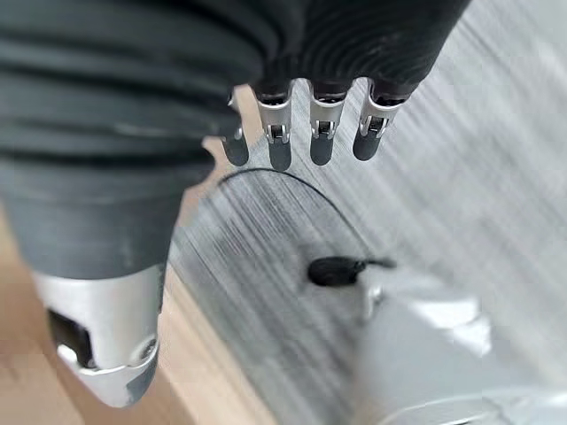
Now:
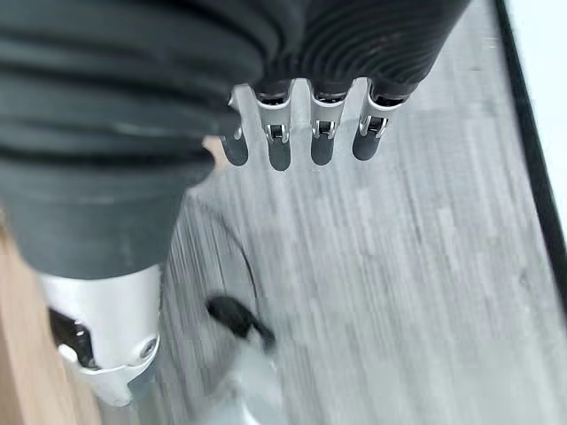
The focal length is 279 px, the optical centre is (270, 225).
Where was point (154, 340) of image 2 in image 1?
on the gripper
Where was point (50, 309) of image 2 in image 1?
on the gripper
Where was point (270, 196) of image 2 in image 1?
hidden
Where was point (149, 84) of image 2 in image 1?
on the gripper
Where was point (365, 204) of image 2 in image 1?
[436, 77]
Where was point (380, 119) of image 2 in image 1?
on the gripper
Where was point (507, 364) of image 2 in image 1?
out of view
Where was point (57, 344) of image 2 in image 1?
on the gripper
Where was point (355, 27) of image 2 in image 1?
on the gripper
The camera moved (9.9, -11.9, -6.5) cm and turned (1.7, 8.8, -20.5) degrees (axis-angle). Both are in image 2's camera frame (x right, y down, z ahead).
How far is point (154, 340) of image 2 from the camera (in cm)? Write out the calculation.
In image 1: it moves with the camera, so can't triangulate
Depth by eye ~ 8.3 cm
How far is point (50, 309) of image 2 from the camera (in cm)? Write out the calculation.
In image 1: it moves with the camera, so can't triangulate
Depth by eye ~ 5.7 cm
